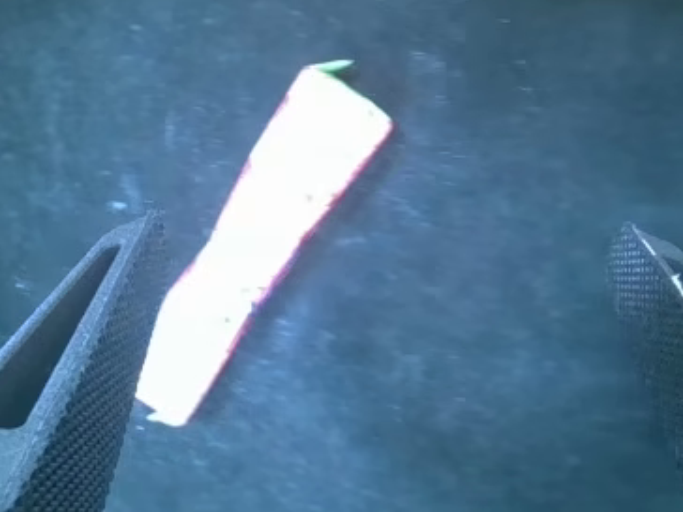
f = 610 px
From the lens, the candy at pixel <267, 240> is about 7.5 inches away.
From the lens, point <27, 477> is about 2.8 inches away.
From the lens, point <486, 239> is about 7.9 inches away.
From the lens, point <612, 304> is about 7.9 inches away.
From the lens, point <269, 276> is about 7.6 inches away.
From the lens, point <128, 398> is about 4.0 inches away.
